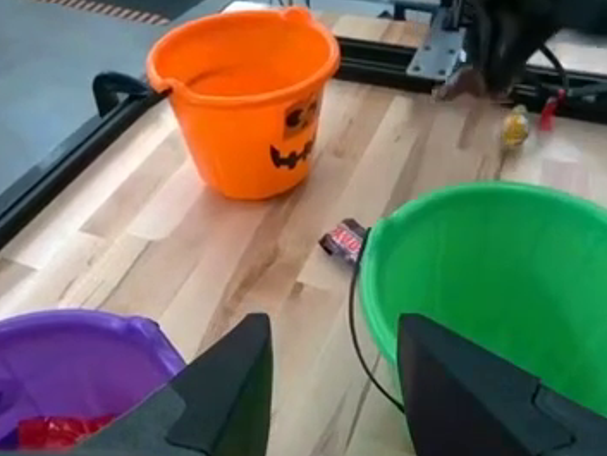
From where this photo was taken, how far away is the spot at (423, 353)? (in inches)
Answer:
3.5 in
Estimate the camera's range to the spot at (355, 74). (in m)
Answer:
0.695 m
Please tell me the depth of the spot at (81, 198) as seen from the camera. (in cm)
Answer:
55.5 cm
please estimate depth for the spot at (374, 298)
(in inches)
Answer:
11.3 in
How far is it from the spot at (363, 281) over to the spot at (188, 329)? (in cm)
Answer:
19.4 cm
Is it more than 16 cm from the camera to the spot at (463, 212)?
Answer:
Yep
